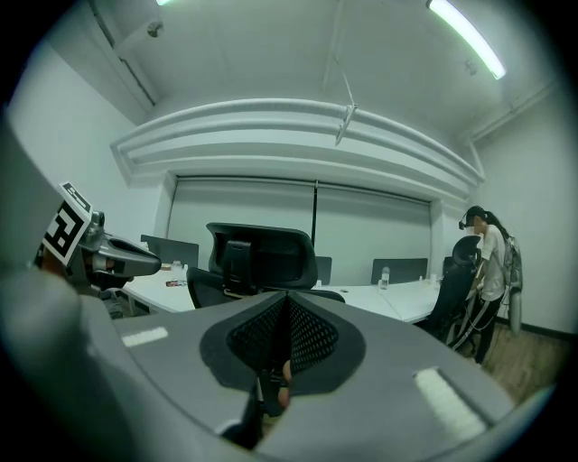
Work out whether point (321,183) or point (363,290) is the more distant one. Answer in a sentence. I'd go with point (321,183).
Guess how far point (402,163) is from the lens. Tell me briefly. Somewhere near 1.122 m.
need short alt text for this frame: Fisheye view from a gripper in an office with desks, chairs and a person standing on the right.
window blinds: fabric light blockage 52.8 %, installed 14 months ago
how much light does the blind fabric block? 52.8 %
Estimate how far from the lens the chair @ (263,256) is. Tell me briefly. 0.341 m.
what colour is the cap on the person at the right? The cap is black.
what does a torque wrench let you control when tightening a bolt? The torque applied
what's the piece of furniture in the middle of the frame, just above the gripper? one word Chair
